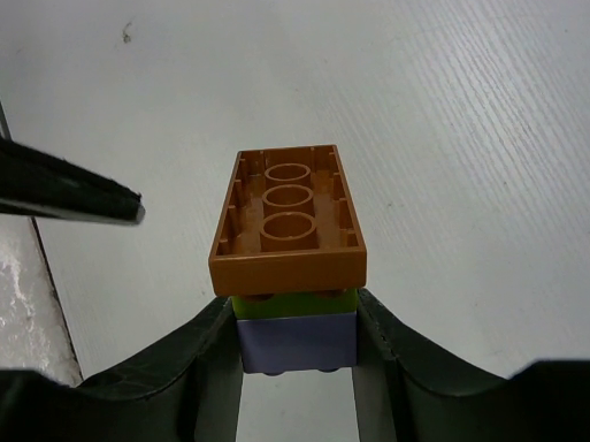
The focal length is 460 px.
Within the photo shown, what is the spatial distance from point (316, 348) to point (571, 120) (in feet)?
0.705

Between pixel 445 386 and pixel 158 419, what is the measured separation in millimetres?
42

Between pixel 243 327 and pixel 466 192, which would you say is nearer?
pixel 243 327

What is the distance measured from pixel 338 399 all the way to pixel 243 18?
0.267 metres

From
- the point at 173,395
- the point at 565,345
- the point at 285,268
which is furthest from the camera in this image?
the point at 565,345

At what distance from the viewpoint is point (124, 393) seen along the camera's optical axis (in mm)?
63

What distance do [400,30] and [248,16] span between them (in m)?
0.110

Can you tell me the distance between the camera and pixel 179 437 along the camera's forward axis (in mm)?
71

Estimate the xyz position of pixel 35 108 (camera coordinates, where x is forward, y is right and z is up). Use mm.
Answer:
(388, -222, 96)

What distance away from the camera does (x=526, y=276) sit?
24.7cm

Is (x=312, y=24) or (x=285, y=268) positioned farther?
(x=312, y=24)

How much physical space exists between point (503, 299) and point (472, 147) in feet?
0.291

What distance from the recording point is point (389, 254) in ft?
0.896

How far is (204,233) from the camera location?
318 mm

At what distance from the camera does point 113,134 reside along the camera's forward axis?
355 mm

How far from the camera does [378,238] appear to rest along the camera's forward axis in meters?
0.276

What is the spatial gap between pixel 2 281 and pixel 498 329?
1.244ft

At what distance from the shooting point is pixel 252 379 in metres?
0.293

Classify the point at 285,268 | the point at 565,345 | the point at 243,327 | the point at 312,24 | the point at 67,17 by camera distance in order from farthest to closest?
1. the point at 67,17
2. the point at 312,24
3. the point at 565,345
4. the point at 243,327
5. the point at 285,268

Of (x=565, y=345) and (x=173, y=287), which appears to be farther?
(x=173, y=287)

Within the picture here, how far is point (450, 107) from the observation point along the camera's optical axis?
27.1 cm

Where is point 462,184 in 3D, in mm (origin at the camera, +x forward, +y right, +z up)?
(264, 98, 21)

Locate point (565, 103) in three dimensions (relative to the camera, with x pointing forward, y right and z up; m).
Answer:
(0.251, 0.150, 0.066)
